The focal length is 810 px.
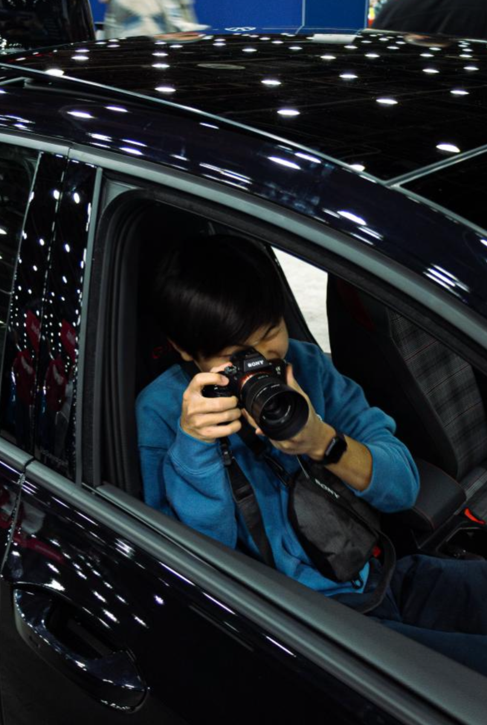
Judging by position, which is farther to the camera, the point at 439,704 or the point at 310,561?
the point at 310,561

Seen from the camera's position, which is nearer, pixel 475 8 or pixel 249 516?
pixel 249 516

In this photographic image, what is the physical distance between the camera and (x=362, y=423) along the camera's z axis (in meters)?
1.36

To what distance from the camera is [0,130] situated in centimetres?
114

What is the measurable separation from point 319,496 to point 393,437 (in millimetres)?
235

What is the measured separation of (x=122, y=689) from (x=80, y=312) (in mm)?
462

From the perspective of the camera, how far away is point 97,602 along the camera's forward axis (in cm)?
101

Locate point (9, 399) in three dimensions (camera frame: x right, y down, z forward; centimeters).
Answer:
(-34, 5, 117)

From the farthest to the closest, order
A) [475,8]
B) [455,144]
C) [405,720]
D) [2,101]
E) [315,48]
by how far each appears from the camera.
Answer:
[475,8] → [315,48] → [2,101] → [455,144] → [405,720]

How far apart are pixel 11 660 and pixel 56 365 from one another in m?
0.43

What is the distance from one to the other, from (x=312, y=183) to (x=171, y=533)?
17.7 inches

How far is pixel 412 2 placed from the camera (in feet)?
9.85

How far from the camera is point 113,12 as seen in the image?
4.04 m

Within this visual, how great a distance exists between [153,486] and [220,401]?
0.20m

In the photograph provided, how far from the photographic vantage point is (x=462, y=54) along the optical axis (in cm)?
154

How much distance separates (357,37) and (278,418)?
103 centimetres

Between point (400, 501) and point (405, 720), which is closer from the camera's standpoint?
point (405, 720)

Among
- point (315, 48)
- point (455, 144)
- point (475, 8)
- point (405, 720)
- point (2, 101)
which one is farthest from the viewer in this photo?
point (475, 8)

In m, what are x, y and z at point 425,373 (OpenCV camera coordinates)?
(0.41, 0.02, 1.81)

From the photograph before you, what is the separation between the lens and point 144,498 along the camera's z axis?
114 cm

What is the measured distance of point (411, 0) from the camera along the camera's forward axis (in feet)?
9.87

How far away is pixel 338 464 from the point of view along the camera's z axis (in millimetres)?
1191

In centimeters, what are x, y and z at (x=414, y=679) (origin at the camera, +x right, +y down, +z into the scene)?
(17, 31, 80)
